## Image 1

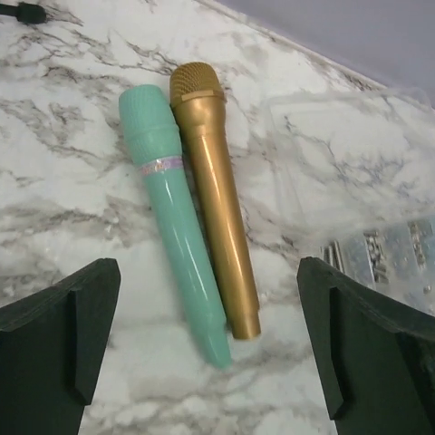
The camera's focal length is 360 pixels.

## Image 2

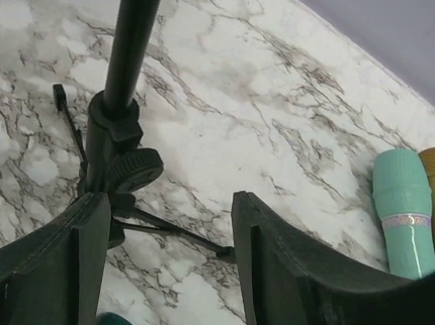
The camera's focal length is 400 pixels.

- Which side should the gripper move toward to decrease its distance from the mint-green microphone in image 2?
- Right
